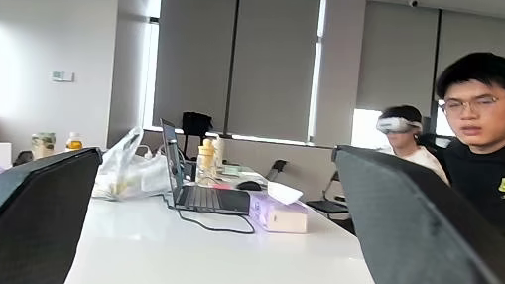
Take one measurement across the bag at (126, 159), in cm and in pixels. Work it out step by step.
Real size ≈ 17.2 cm
Edges: (124, 138), (132, 197)
Size in pixels = √((132 - 124)² + (197 - 138)²) = 60 px
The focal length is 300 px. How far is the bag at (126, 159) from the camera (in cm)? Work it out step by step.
Distance from the camera = focal length · real size / size in pixels = 300 · 17.2 / 60 = 86.0 cm
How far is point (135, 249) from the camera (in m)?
0.523
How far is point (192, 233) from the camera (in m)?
0.622
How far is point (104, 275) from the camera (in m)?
0.425
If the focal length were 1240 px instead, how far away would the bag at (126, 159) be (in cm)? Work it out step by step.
Distance from the camera = focal length · real size / size in pixels = 1240 · 17.2 / 60 = 355.5 cm
